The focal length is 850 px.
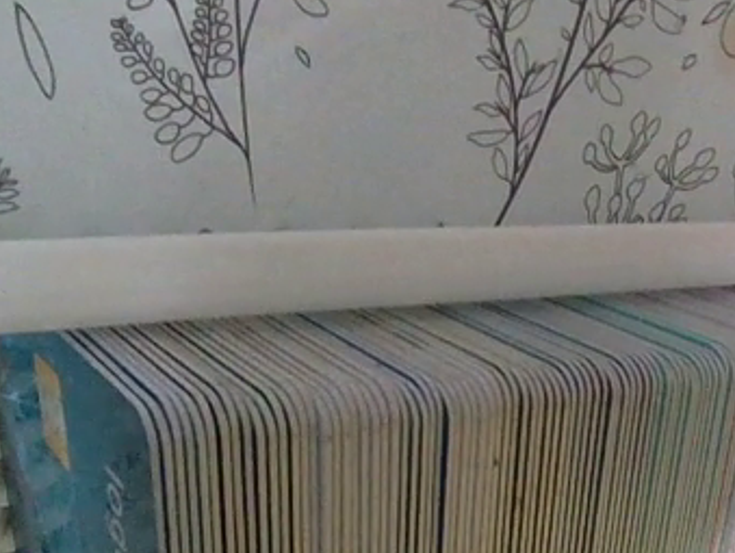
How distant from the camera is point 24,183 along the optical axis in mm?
109

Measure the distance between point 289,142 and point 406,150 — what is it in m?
0.018

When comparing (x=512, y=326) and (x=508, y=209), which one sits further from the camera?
(x=508, y=209)

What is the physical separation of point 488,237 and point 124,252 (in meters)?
0.036

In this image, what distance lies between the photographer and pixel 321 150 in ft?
0.400

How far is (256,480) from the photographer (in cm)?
6.8

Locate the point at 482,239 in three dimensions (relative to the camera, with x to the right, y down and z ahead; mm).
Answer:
(12, -4, 88)

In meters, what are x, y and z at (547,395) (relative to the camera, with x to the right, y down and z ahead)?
(0.017, 0.011, 0.077)

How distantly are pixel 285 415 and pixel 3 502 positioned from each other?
67mm

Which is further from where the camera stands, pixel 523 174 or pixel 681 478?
pixel 523 174

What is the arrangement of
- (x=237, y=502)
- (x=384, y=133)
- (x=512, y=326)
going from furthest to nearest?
(x=384, y=133) → (x=512, y=326) → (x=237, y=502)

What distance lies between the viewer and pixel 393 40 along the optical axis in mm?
121

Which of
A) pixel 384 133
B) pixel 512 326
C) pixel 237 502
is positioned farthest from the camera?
pixel 384 133

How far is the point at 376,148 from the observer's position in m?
0.125

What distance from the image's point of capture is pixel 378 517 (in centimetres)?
7.3

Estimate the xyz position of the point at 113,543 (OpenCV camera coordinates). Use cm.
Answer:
(-2.2, 2.4, 7.5)

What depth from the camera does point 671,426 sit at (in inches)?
3.32

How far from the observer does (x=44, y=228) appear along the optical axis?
0.111m

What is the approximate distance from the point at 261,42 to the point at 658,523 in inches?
3.06

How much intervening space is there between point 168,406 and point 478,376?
1.06 inches

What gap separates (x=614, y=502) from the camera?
84 mm

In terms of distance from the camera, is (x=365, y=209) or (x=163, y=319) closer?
(x=163, y=319)
